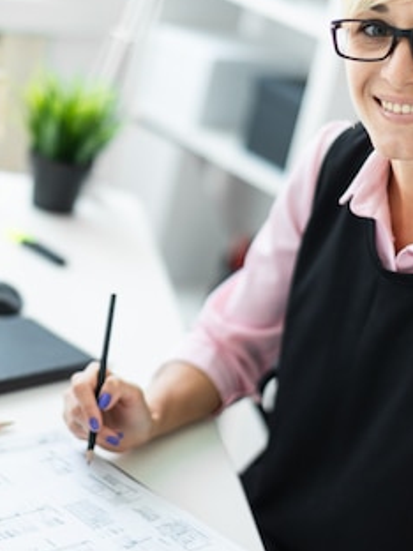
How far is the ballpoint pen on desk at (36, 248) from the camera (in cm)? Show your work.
Edges: (14, 234), (66, 264)
Actual span ≈ 9.4 cm
Span in the image = √((66 − 14)² + (264 − 234)²) = 60 px
Focal length ≈ 1240 px
Depth = focal length × actual span ÷ span in the image = 1240 × 9.4 ÷ 60 = 194.3 cm
